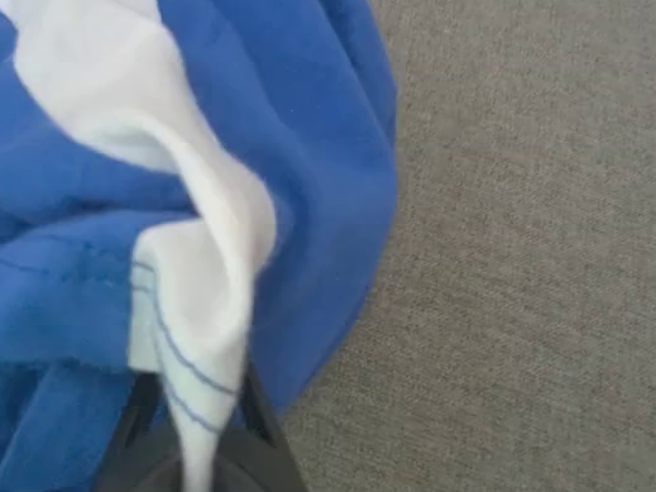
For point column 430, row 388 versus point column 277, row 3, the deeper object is point column 430, row 388.
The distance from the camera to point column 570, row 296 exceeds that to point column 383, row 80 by 2.9 centimeters.
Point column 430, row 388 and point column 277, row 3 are 9.8 centimeters apart.
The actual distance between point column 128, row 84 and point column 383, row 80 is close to 6.7 centimeters.
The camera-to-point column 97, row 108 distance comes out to 10.2 centimeters.
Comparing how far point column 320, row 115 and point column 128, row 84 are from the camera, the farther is point column 320, row 115.
